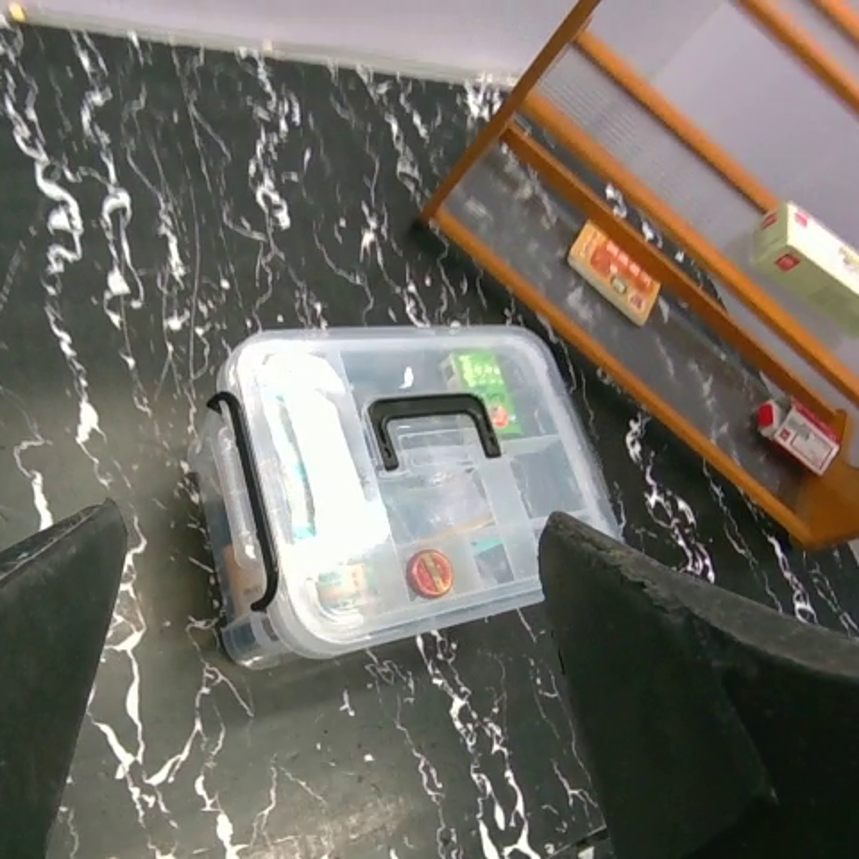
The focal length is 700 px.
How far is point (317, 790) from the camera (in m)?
0.41
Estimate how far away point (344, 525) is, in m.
0.34
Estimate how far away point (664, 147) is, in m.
0.56
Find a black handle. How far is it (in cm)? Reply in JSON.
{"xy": [387, 410], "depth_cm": 38.1}
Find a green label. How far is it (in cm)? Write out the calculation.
Pixel: (478, 367)
Opposite edges: (470, 351), (504, 436)
Apparent span = √((504 - 470)² + (436 - 351)²) = 92 px
Actual span ≈ 5.5 cm
Depth = focal length · actual span / apparent span = 700 · 5.5 / 92 = 41.8 cm
